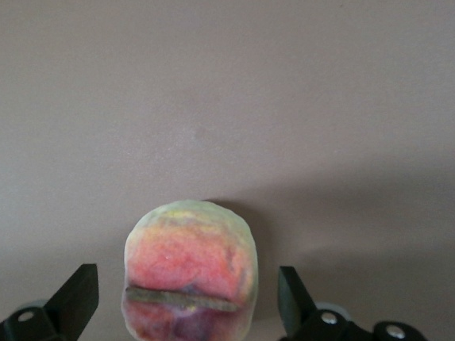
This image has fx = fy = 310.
The range from the camera to the peach is 0.140 meters.
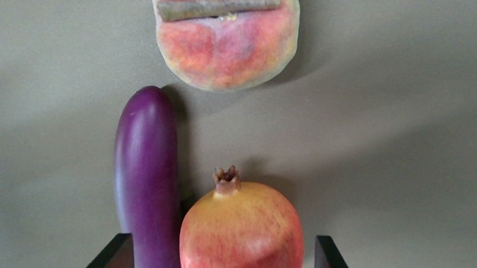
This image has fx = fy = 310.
The range from the camera to the peach at pixel column 235, row 51 is 0.136 meters.
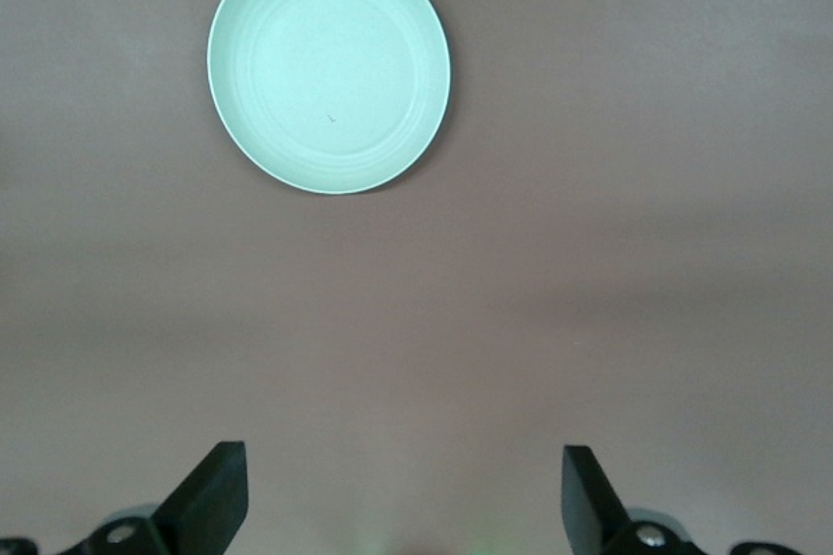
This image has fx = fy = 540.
The range from the camera to the mint green plate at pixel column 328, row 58 is 0.518 meters.
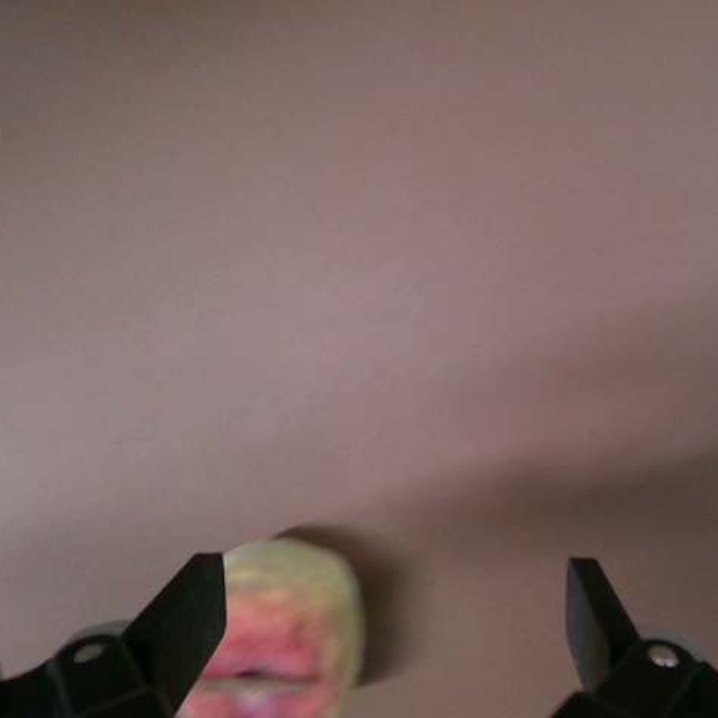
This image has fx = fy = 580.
The range from the camera to the peach is 0.215 meters.
